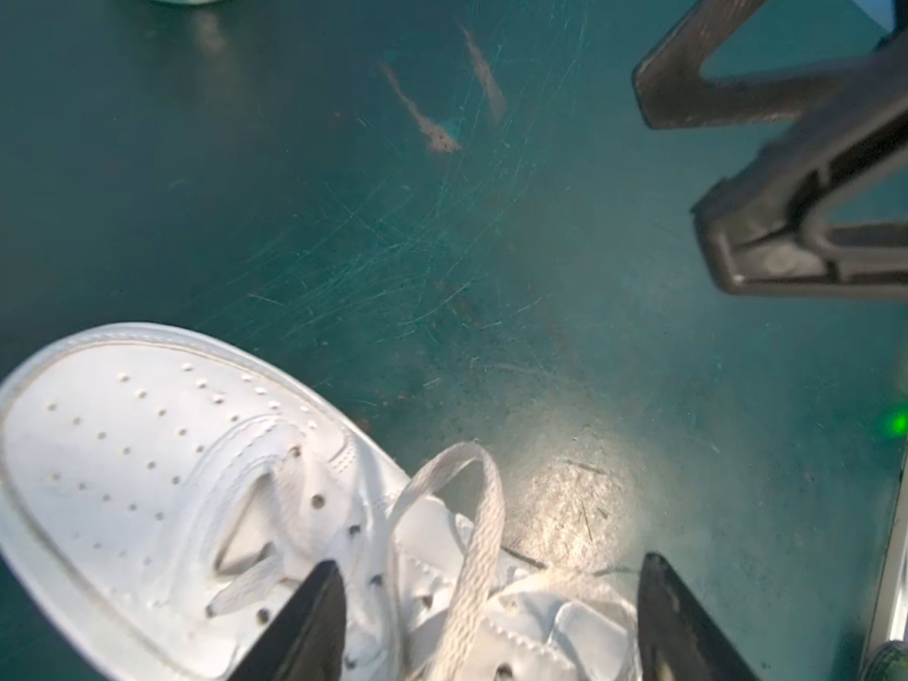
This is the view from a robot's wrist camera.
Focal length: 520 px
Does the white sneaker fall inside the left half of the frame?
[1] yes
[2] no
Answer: [1] yes
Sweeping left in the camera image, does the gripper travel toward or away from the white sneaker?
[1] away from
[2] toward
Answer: [2] toward
